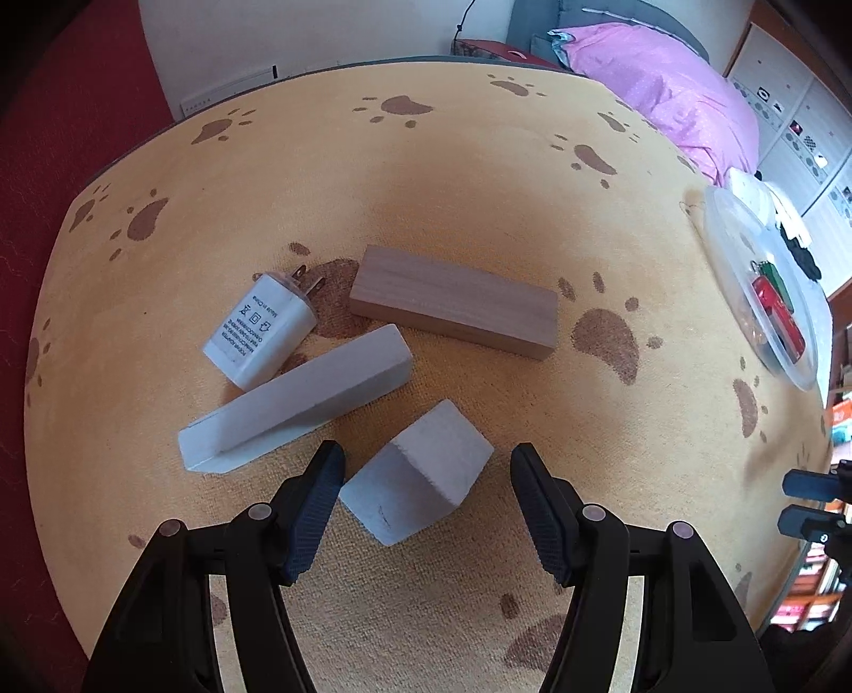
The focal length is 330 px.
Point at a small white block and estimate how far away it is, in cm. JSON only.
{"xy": [424, 472], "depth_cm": 9.7}
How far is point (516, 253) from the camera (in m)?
0.165
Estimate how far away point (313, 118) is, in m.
0.198
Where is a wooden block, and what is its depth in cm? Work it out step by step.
Position in the image: (477, 306)
Edge pixels: (356, 277), (556, 326)
Size in the image = sqrt((556 - 356)^2 + (326 - 277)^2) = 206 px
Physical size: about 8.9 cm
Distance from the camera = focal length * physical size / size in the image = 330 * 8.9 / 206 = 14.3 cm
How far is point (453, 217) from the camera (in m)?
0.169
